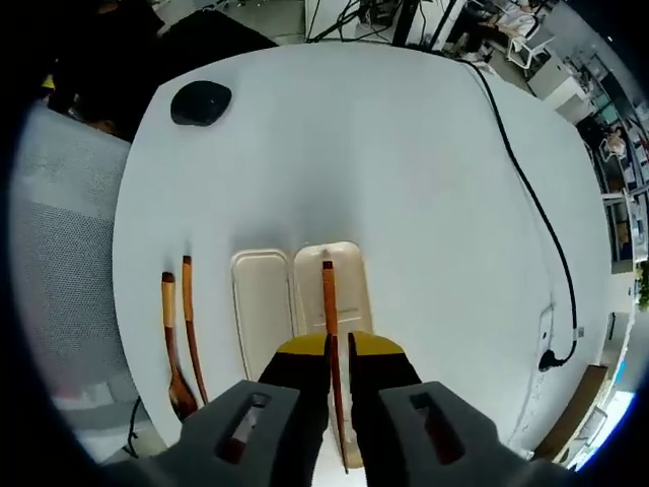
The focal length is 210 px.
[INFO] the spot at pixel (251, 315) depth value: 16.6 cm
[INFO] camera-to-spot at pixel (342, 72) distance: 21.9 cm
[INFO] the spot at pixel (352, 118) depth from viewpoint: 20.5 cm
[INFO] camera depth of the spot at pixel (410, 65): 23.2 cm
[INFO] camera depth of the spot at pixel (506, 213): 19.8 cm
